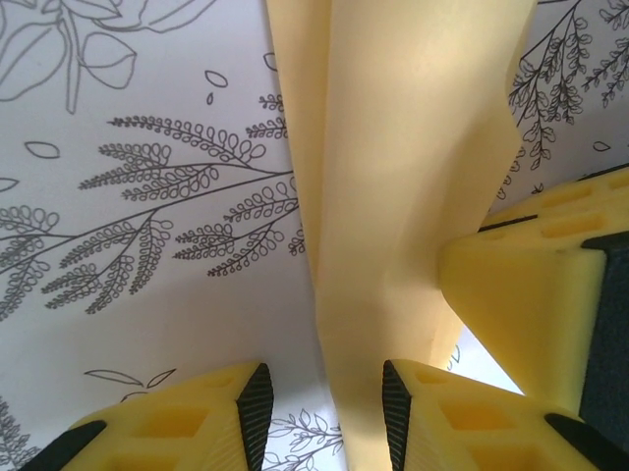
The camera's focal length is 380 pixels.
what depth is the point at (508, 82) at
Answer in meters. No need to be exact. 0.09 m
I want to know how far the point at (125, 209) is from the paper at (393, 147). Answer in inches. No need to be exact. 2 in
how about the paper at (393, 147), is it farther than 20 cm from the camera no
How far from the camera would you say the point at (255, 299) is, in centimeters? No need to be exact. 9 cm
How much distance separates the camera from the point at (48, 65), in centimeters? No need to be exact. 7 cm
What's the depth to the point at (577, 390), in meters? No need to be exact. 0.06 m
